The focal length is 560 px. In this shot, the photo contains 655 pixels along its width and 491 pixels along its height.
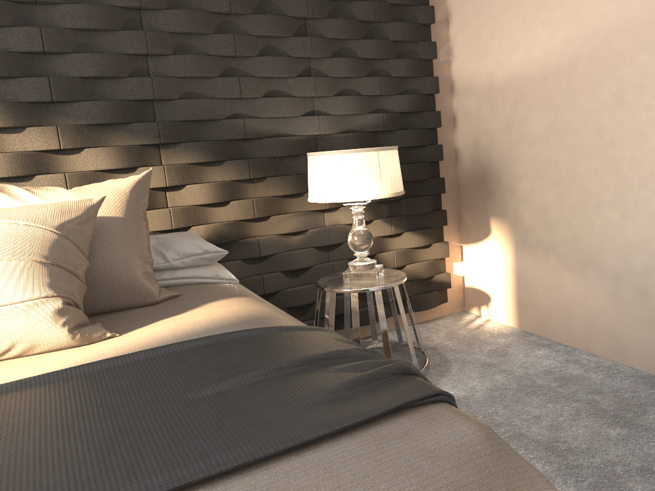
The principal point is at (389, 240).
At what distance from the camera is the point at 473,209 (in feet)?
11.4

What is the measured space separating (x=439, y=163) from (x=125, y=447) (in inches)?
108

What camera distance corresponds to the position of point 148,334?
161 cm

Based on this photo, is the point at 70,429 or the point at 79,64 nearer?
the point at 70,429

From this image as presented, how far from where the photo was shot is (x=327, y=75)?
3.00 m

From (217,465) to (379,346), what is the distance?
2.26 metres

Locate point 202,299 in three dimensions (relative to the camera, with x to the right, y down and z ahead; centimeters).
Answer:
(-66, 21, 199)

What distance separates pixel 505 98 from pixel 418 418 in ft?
7.79

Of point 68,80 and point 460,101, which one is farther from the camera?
point 460,101

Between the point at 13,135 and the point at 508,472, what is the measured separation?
2355 mm

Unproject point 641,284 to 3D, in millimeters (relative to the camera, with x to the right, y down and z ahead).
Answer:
(1132, 199, 2524)

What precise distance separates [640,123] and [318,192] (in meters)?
1.43

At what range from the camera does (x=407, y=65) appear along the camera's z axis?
321 cm

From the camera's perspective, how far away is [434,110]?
11.1 feet

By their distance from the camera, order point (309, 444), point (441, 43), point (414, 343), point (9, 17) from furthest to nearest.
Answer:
point (441, 43) → point (414, 343) → point (9, 17) → point (309, 444)

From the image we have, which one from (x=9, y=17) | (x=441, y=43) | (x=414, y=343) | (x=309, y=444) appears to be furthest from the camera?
(x=441, y=43)

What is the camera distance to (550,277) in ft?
9.86

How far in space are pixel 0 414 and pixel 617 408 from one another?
6.75 ft

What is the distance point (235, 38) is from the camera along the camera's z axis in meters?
2.71

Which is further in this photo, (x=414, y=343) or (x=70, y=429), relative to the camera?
(x=414, y=343)

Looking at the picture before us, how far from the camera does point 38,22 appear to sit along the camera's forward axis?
2.33 m

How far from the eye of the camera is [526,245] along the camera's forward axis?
3129 mm

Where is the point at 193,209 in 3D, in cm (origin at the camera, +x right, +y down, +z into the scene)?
(-94, -15, 270)
